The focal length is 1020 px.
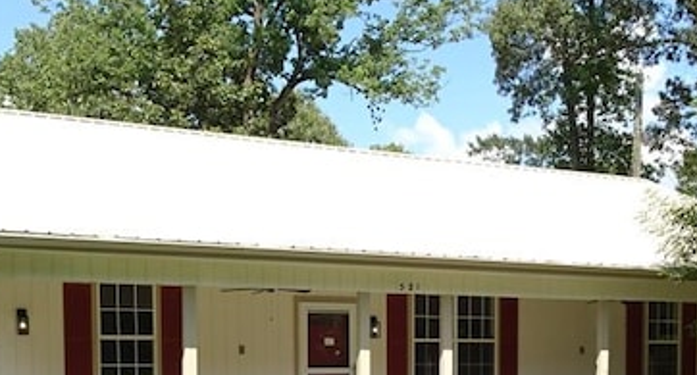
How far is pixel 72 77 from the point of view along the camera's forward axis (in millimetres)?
28528

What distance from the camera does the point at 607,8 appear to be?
1187 inches

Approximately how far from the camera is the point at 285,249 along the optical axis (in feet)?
39.2

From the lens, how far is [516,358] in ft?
52.6

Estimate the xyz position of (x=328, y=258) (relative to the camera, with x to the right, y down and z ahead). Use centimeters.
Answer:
(-25, 87, 1246)

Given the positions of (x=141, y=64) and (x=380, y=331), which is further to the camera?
(x=141, y=64)

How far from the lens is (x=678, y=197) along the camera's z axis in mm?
17271

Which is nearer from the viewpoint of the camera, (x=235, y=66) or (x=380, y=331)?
(x=380, y=331)

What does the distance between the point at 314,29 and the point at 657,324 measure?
51.5ft

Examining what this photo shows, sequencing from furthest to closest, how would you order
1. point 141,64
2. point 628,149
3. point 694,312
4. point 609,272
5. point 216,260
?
point 628,149 > point 141,64 > point 694,312 > point 609,272 > point 216,260

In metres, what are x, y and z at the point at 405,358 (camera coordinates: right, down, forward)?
(0.86, 2.58, 15.28)

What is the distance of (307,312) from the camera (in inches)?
575

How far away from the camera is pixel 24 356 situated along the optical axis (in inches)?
493

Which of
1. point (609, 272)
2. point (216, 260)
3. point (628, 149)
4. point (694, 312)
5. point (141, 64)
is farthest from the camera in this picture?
point (628, 149)

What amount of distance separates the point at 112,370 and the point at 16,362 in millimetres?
1186

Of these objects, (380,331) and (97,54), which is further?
(97,54)

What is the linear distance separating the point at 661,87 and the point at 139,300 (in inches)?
904

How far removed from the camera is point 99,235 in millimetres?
11006

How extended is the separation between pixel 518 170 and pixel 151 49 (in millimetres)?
13707

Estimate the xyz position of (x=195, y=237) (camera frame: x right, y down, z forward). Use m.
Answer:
(-1.76, 0.58, 11.75)

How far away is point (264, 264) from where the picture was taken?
40.2ft

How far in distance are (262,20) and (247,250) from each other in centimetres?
1894

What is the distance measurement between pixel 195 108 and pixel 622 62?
1326 centimetres
